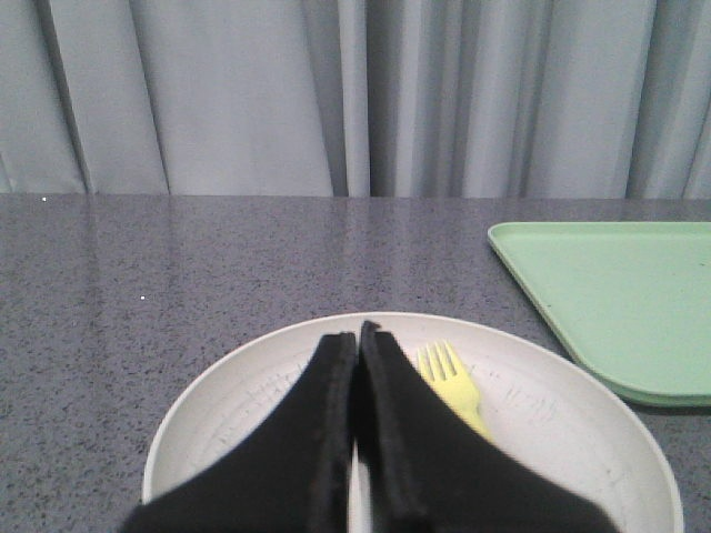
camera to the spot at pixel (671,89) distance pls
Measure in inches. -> Approx. 24.5 inches.
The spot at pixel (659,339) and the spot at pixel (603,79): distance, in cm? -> Approx. 37.4 centimetres.
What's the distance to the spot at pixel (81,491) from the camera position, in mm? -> Approx. 226 millimetres.
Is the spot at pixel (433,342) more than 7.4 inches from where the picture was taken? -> Yes.
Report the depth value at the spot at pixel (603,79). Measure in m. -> Approx. 0.612 metres.
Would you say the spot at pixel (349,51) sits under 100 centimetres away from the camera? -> Yes.
